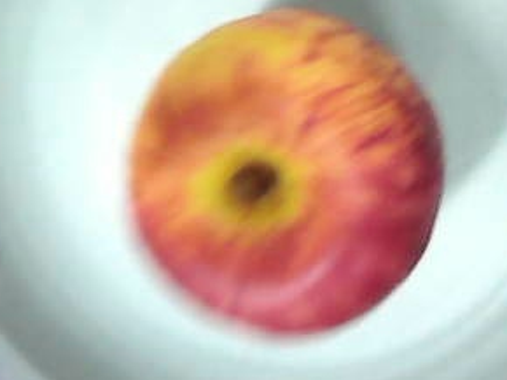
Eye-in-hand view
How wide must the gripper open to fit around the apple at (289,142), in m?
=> About 0.063 meters, judging by the image.
